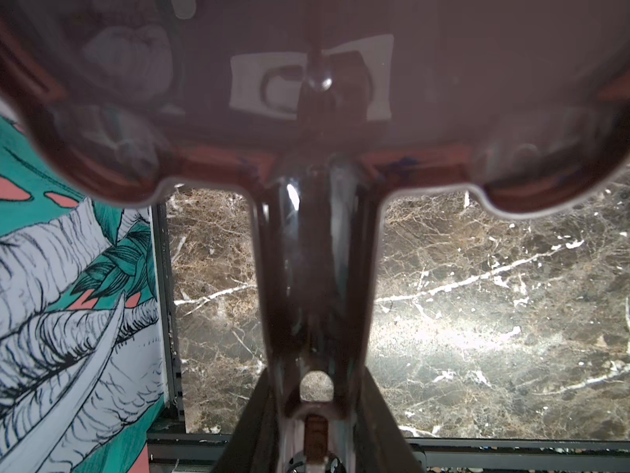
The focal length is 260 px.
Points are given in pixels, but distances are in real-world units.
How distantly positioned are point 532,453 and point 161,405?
1.871 feet

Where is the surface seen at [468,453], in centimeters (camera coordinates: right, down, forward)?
(21.6, 28.4, 38.0)

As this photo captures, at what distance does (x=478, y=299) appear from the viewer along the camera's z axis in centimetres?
35.9

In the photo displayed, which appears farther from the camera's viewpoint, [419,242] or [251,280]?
[251,280]

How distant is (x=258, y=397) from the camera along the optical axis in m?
0.069

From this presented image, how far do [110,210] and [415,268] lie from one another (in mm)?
428

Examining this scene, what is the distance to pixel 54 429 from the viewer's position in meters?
0.291

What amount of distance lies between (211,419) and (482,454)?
0.395m

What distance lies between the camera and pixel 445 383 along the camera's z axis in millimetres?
374

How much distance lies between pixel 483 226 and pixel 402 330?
0.171m

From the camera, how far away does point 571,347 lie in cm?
35.2

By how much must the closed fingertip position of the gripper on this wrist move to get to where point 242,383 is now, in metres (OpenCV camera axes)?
(-0.108, 0.157, 0.308)

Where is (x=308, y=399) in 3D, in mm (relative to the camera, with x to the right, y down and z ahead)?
(-2, 44, 78)

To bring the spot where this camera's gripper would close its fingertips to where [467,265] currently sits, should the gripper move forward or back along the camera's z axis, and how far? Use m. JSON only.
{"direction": "forward", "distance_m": 0.261}

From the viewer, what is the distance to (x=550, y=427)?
0.365 meters

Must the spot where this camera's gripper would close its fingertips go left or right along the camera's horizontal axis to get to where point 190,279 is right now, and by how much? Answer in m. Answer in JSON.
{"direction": "left", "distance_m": 0.184}

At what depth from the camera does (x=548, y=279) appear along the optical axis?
34.8 centimetres

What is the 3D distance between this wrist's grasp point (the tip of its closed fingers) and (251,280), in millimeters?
307

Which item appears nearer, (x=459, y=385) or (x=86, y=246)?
(x=86, y=246)

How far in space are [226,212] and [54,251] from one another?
0.621ft

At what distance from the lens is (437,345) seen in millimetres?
370

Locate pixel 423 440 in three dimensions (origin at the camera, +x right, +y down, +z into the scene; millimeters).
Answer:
(155, 271, 384)

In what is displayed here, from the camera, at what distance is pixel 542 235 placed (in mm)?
344

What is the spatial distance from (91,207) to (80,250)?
0.052 m

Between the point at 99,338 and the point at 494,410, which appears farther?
the point at 494,410
